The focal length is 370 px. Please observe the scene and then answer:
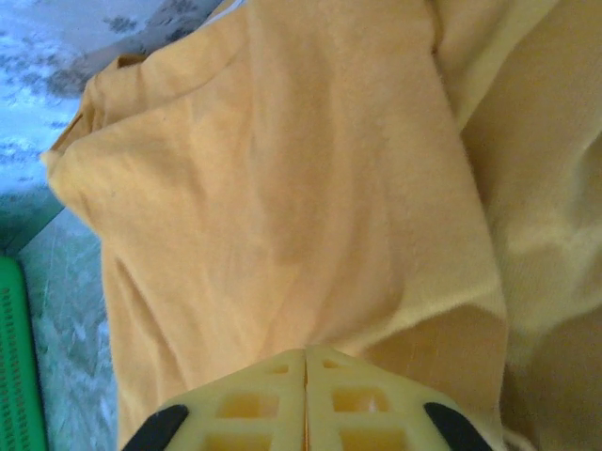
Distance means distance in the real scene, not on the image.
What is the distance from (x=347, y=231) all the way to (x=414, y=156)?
0.03 meters

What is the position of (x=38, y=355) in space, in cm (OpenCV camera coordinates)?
(-30.0, 14.7, 41.2)

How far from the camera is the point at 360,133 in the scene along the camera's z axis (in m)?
0.10

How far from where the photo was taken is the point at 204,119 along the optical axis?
141mm

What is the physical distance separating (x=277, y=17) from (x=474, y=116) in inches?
2.68

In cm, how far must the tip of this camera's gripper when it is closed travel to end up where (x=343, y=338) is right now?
1.4

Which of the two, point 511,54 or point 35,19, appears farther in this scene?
point 35,19

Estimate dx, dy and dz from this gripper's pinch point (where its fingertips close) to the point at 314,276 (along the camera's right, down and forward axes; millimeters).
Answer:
(3, -20, 17)

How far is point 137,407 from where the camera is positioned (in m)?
0.19

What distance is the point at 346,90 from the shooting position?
100 millimetres

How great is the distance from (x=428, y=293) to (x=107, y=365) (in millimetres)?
262

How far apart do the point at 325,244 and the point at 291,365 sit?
1.55 inches

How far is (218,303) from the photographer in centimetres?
14.0

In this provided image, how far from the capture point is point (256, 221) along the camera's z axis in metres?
0.12

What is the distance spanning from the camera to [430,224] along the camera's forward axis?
0.290 feet

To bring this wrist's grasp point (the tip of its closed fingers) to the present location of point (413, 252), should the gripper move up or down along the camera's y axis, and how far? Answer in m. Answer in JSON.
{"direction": "up", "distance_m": 0.029}

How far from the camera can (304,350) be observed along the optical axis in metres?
0.09

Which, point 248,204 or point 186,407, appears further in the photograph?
point 248,204

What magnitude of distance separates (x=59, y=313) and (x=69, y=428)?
0.12 meters

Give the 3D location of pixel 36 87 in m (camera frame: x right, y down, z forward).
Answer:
(-0.152, -0.079, 0.207)

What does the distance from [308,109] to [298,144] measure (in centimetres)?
1.1

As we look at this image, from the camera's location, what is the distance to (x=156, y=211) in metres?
0.16

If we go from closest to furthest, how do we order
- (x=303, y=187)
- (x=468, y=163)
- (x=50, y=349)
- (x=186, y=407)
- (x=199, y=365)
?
(x=186, y=407), (x=468, y=163), (x=303, y=187), (x=199, y=365), (x=50, y=349)

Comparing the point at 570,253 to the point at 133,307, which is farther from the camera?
the point at 133,307

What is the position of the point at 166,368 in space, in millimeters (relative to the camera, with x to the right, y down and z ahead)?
(-64, 67, 170)

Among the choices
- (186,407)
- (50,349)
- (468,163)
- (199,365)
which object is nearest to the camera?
(186,407)

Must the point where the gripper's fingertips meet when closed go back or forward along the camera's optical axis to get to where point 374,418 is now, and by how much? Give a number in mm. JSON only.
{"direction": "back", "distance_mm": 34}
